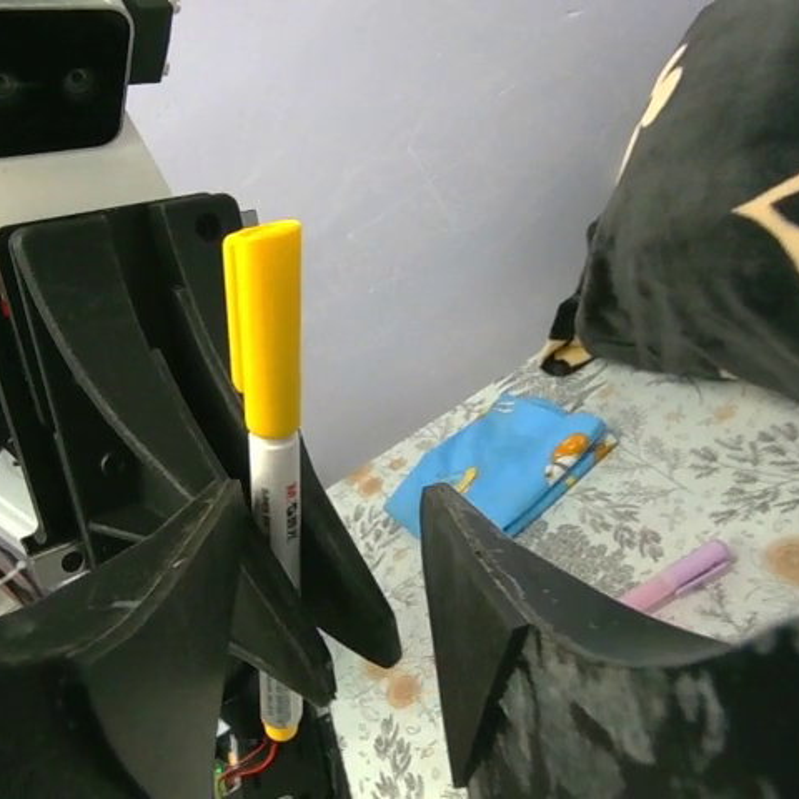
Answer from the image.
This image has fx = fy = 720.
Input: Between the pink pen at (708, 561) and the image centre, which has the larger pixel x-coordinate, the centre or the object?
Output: The object
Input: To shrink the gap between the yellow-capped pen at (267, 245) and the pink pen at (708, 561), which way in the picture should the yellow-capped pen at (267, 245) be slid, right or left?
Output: Right
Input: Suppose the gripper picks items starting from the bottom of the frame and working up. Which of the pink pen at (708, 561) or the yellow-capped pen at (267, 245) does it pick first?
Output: The pink pen
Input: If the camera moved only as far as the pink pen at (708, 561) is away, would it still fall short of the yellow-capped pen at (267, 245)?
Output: No
